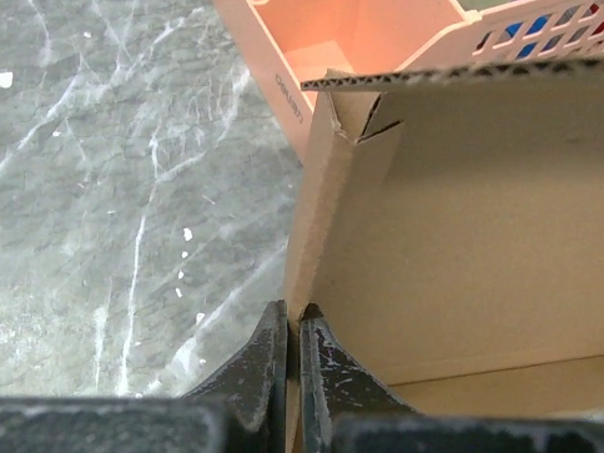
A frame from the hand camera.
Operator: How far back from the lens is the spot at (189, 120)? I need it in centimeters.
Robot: Approx. 27.5 cm
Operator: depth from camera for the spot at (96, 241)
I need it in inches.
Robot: Approx. 9.3 in
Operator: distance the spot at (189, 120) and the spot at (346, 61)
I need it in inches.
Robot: Approx. 4.2 in
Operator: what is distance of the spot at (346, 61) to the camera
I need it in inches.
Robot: Approx. 12.2 in
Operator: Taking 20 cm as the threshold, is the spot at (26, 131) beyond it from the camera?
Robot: Yep
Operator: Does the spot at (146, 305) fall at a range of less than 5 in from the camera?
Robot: Nope
